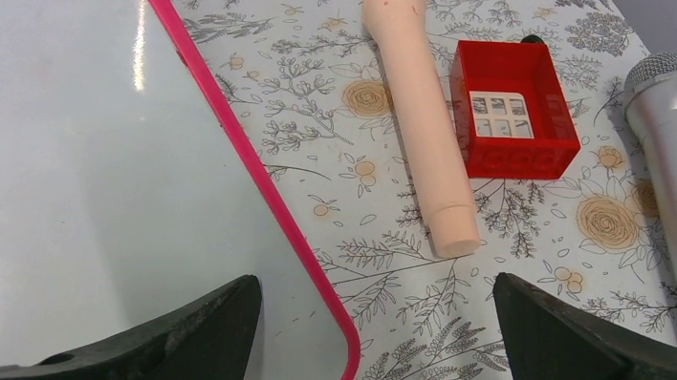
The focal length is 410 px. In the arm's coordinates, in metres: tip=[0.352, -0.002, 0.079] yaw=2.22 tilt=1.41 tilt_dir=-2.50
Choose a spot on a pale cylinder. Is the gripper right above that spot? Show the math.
Pale cylinder: pixel (400, 52)
Going straight down, the gripper lands at: (370, 343)
Gap right in the image: about 0.017 m
Gap up in the image: about 0.191 m
Image right, in the arm's axes = (cos(yaw), sin(yaw)) = (cos(2.22), sin(2.22)) = (-0.605, 0.797)
Image up, in the arm's axes = (-sin(yaw), cos(yaw)) = (-0.797, -0.605)
Move = gap right * image right + gap up * image up = 0.017 * (-0.605, 0.797) + 0.191 * (-0.797, -0.605) = (-0.163, -0.102) m
New position = tip + move = (0.352, -0.002) + (-0.163, -0.102) = (0.189, -0.104) m
Distance to move = sqrt((-0.163)^2 + (-0.102)^2) = 0.192 m
Lined up (within 0.02 m)? 0.192 >= 0.02, so no
